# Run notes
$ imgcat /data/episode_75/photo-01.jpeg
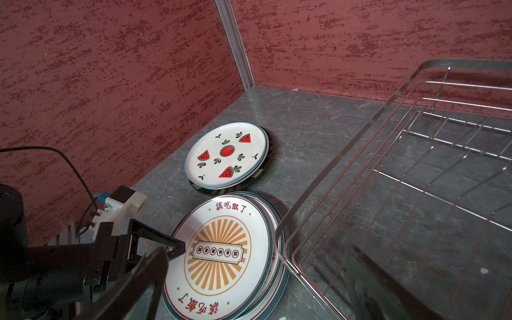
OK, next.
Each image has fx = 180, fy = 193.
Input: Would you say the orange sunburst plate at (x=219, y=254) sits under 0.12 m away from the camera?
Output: No
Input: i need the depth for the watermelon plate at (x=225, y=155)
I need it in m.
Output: 0.445 m
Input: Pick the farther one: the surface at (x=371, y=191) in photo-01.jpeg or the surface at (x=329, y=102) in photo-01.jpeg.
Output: The surface at (x=329, y=102) in photo-01.jpeg
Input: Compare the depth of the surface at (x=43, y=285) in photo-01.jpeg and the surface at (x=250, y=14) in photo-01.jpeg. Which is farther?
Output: The surface at (x=250, y=14) in photo-01.jpeg
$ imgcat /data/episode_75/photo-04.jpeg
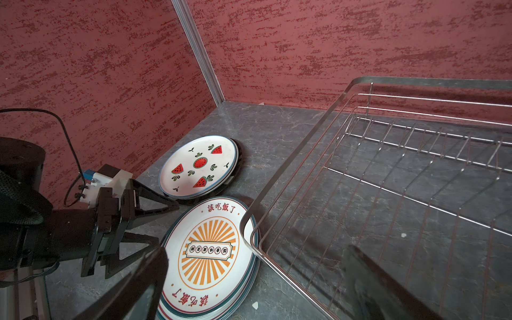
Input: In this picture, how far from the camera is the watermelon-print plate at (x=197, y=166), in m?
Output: 0.475 m
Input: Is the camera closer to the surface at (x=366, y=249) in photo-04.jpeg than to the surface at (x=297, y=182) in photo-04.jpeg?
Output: Yes
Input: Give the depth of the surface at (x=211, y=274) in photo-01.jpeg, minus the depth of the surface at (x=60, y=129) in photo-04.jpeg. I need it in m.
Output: -0.185 m
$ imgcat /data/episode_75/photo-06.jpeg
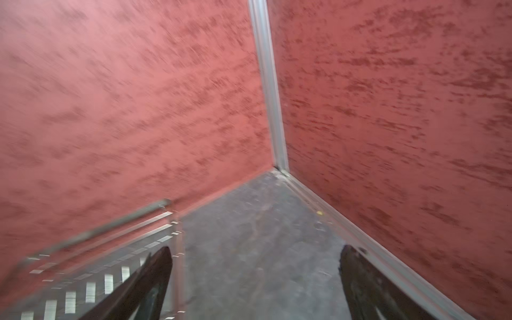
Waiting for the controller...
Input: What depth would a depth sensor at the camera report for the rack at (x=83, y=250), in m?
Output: 0.464 m
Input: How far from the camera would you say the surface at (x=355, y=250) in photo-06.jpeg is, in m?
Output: 0.088 m
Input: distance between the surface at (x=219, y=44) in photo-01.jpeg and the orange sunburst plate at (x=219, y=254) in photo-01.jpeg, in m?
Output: 0.639 m
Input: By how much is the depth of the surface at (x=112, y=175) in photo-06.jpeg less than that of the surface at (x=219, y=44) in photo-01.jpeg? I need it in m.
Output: 0.218 m
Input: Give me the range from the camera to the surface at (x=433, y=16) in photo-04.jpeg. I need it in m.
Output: 0.318 m
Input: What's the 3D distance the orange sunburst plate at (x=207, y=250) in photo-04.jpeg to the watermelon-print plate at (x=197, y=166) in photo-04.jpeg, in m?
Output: 0.212 m
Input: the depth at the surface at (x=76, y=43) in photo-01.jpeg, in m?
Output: 0.411 m
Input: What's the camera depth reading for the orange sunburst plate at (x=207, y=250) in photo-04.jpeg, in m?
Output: 0.321 m
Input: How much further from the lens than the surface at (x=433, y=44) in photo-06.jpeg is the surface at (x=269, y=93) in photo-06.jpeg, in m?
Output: 0.322 m
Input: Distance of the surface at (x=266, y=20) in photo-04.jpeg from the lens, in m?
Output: 0.488 m
